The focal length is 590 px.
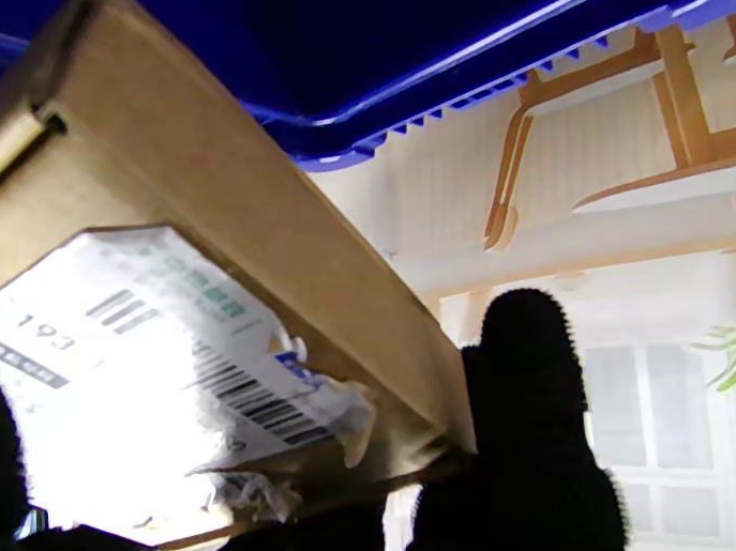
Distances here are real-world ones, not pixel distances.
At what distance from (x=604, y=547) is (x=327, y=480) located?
2.15 inches

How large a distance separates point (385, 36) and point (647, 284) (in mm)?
341

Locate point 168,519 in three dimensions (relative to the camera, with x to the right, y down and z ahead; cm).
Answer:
(-4.6, 5.7, 12.9)

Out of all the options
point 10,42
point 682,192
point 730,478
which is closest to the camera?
point 10,42

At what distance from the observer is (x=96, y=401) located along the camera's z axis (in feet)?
0.326

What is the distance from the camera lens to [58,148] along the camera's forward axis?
7.1 cm

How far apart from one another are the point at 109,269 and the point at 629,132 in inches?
21.19

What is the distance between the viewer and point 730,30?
50.4 cm

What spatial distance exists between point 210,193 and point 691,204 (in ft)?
1.600

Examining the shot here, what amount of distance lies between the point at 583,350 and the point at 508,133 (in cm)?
24.2

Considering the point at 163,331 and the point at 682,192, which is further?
the point at 682,192

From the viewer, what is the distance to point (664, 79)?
529mm

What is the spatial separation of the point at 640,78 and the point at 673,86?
31mm

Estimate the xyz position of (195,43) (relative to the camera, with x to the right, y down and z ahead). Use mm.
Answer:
(-69, -92, 231)

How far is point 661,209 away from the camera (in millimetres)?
500

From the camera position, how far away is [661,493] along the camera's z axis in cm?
46.2

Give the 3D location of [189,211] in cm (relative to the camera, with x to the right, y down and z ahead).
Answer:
(-2.5, -0.9, 8.1)

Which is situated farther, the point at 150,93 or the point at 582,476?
the point at 582,476

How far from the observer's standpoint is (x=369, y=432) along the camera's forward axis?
4.57 inches

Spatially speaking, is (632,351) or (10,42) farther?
(632,351)

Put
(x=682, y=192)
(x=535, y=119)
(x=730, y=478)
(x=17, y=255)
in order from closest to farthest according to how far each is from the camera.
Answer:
(x=17, y=255)
(x=730, y=478)
(x=682, y=192)
(x=535, y=119)

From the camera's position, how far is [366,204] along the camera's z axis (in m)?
0.697

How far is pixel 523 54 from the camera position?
212mm
